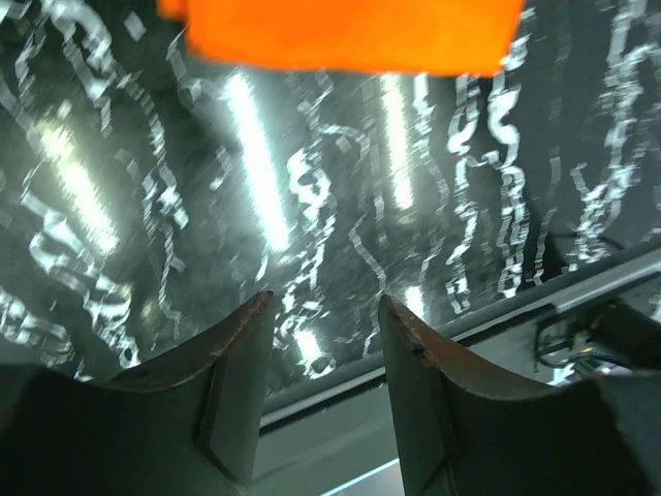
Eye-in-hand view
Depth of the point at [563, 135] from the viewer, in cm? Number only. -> 35.4
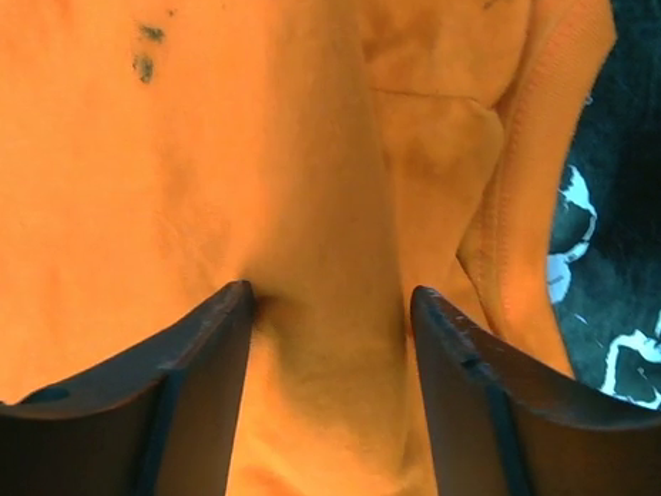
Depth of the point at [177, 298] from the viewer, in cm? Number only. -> 16.4
